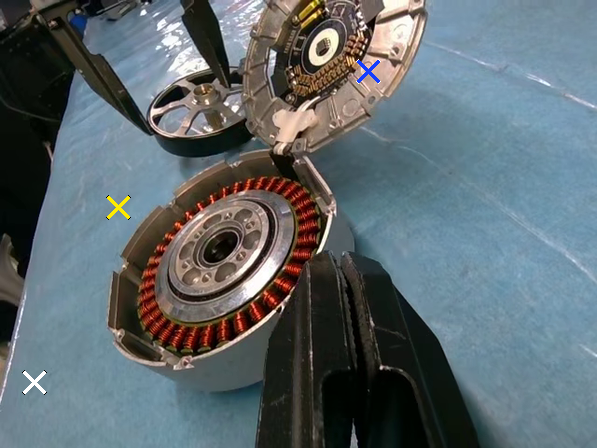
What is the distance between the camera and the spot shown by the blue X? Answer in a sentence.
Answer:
The distance between the lens and the spot shown by the blue X is 12.9 cm.
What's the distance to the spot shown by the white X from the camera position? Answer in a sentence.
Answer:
Seen from the camera, the spot shown by the white X lies at a depth of 18.4 cm.
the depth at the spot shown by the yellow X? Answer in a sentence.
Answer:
The depth of the spot shown by the yellow X is 25.9 cm.
